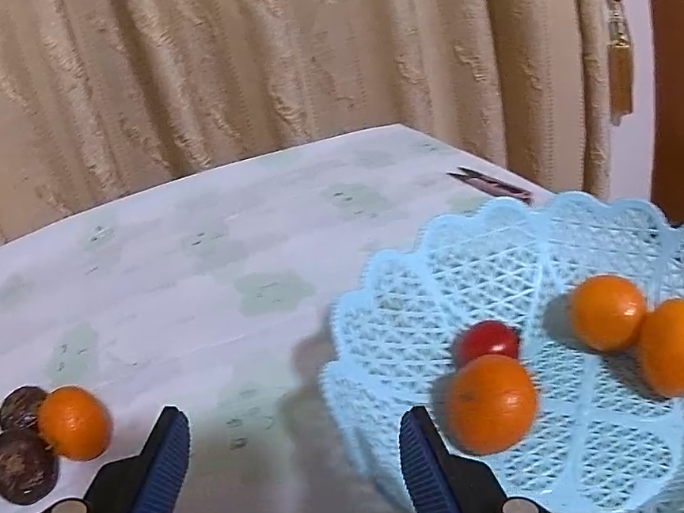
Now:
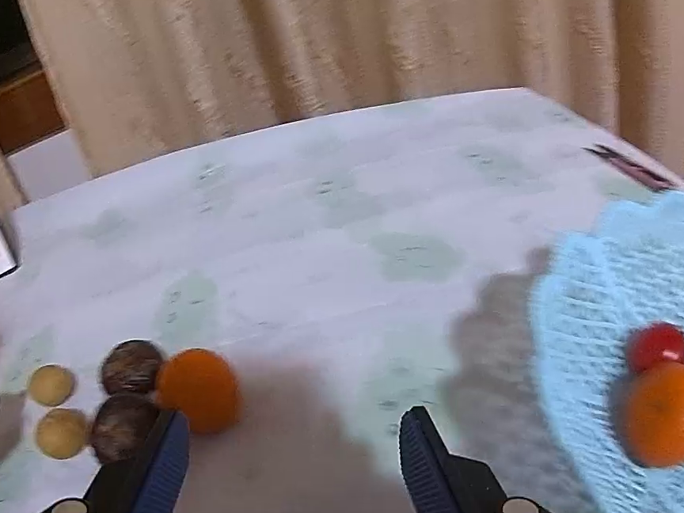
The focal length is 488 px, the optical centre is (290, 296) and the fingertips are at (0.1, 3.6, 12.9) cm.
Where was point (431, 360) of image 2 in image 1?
[276, 381]
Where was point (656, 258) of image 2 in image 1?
[486, 263]
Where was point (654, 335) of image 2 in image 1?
[478, 332]
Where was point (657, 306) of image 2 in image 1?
[491, 307]
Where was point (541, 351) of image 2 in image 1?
[343, 357]
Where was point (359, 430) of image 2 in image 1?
[209, 446]
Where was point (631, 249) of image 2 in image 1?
[456, 258]
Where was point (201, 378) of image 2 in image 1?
[71, 411]
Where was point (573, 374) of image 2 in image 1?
[389, 377]
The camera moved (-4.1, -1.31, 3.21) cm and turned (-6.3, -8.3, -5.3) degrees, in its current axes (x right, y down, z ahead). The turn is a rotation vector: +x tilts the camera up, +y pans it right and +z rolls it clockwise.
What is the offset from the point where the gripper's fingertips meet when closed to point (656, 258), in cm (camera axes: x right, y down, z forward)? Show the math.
Match in image 1: (486, 263)
Lens distortion: too large to triangulate
Depth ≈ 18.8 cm
Right of the camera ≈ 17.9 cm
Down from the camera ≈ -1.9 cm
From the fingertips = (right, down, depth) − fingertips = (17.9, -1.9, 18.8) − (0.1, 3.6, 12.9) = (17.8, -5.5, 5.9) cm
Would closing now pinch that exact spot? no
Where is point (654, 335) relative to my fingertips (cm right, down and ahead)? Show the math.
Match in image 1: (478, 332)
Lens distortion: too large to triangulate
Depth ≈ 16.4 cm
Right of the camera ≈ 15.5 cm
Down from the camera ≈ 1.6 cm
From the fingertips = (right, down, depth) − fingertips = (15.5, 1.6, 16.4) − (0.1, 3.6, 12.9) = (15.4, -2.0, 3.5) cm
Would closing now pinch that exact spot? no
